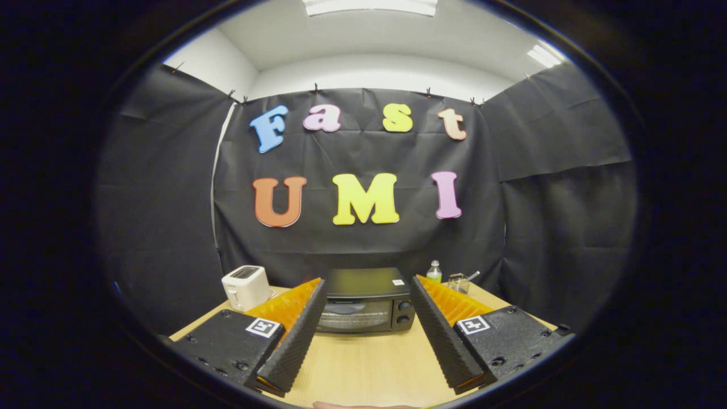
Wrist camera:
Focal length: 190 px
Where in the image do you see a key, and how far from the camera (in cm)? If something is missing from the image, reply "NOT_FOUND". NOT_FOUND
What's the as-the-crow-flies distance from the square fiducial marker seen at (264, 327) to the surface at (260, 313) (cm)? If something is missing from the image, reply "NOT_FOUND". About 2 cm
